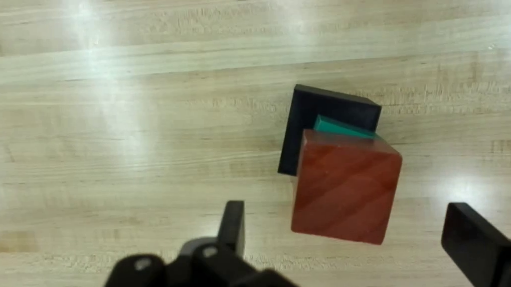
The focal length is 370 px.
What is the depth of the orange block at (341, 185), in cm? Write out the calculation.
True span ≈ 4.9 cm
Endpoints: (297, 180), (394, 193)
Apparent span = √((394 - 297)² + (193 - 180)²) = 98 px
Distance from the camera = focal length · true span / apparent span = 370 · 4.9 / 98 = 18.5 cm
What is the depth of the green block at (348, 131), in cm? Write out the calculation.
True span ≈ 3.6 cm
Endpoints: (315, 122), (369, 138)
Apparent span = √((369 - 315)² + (138 - 122)²) = 56 px
Distance from the camera = focal length · true span / apparent span = 370 · 3.6 / 56 = 23.8 cm
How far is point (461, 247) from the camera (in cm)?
14.5
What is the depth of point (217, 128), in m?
0.35
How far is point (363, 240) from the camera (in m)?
0.19
